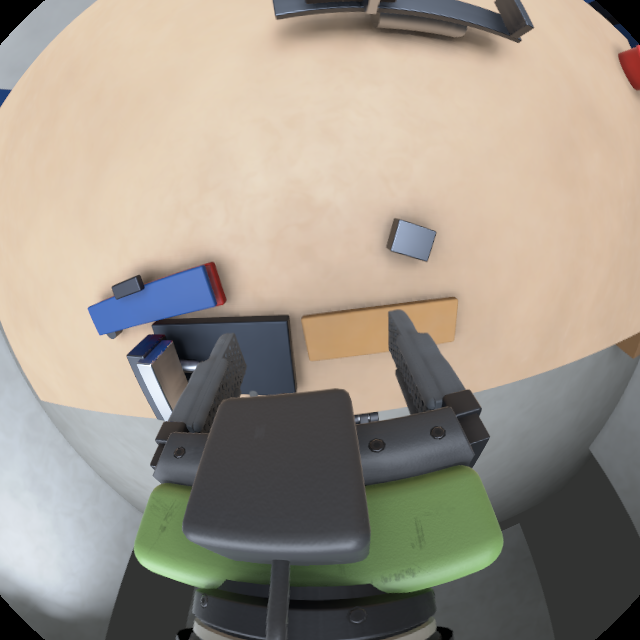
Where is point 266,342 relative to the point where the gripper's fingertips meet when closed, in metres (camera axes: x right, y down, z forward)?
(-0.068, 0.017, 0.181)

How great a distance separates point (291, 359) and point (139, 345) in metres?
0.217

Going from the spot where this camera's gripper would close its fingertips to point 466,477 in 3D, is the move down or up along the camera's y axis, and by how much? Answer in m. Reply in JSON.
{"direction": "down", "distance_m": 0.025}

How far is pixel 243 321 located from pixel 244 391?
0.123 metres

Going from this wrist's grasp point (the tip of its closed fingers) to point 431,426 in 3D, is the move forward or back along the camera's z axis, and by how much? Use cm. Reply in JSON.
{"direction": "back", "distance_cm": 9.4}

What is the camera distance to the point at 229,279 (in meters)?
0.324

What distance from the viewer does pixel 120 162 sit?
0.792ft

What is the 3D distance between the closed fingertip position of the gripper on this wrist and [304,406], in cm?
10.7

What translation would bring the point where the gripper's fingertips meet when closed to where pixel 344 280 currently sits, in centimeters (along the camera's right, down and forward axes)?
(3.6, -6.4, 16.5)

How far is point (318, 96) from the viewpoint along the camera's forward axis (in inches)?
8.66

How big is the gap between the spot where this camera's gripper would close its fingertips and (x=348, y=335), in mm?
188

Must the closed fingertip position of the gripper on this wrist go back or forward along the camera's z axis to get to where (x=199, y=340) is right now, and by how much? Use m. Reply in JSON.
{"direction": "forward", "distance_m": 0.183}

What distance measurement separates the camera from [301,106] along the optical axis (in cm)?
22.6

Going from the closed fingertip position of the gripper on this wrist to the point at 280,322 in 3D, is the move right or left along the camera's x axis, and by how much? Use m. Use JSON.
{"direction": "left", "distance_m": 0.047}

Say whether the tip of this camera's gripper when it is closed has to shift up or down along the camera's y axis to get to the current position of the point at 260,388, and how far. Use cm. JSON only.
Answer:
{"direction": "down", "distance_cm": 9.3}

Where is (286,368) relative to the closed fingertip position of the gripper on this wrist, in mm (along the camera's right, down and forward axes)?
(-43, 56, 199)

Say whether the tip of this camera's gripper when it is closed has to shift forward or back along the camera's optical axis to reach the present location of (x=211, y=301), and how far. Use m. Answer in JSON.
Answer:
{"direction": "forward", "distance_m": 0.138}

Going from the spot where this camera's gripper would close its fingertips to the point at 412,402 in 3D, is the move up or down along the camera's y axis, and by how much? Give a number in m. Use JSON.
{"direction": "down", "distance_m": 0.026}

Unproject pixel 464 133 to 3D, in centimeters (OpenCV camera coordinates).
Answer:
(18.6, -24.0, 22.8)

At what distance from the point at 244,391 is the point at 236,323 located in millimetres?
120
